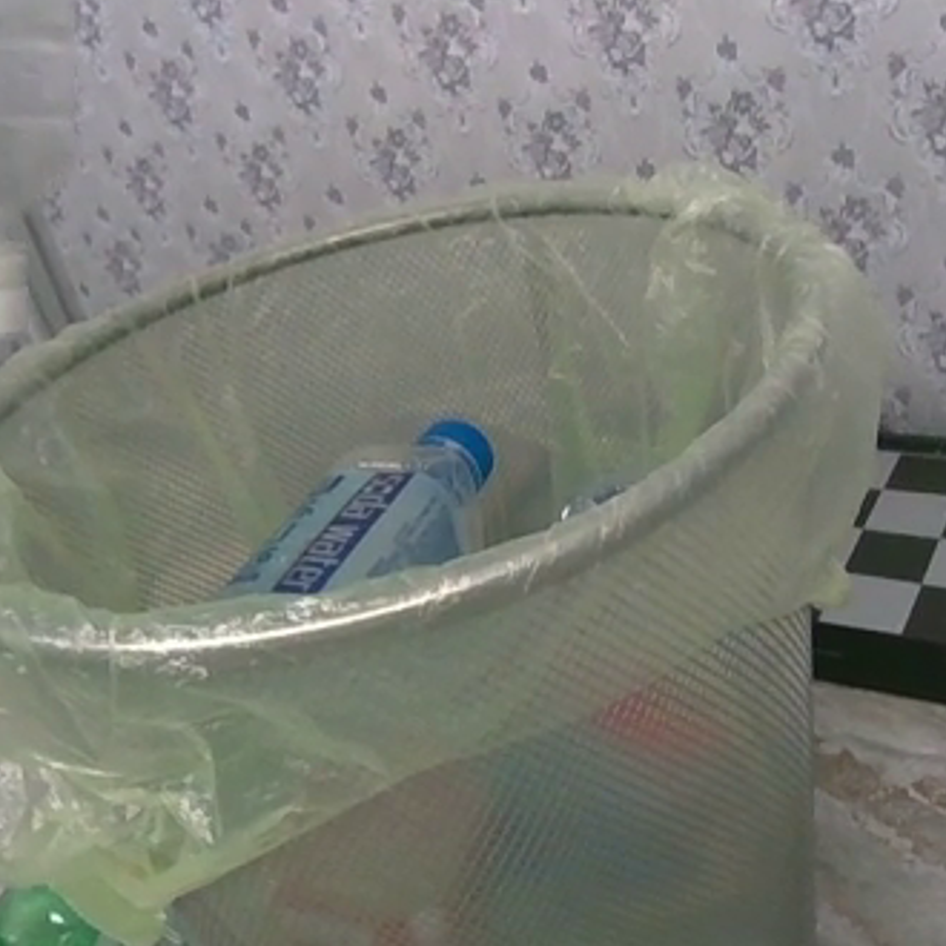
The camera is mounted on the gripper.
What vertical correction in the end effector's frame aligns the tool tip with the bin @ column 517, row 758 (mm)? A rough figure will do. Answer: down: 92 mm
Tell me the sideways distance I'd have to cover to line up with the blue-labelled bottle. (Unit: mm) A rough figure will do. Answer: left: 45 mm
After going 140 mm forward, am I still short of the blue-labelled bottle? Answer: yes
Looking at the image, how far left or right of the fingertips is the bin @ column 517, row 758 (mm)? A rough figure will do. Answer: right: 5 mm
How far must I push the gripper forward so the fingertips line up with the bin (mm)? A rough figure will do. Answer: ~128 mm
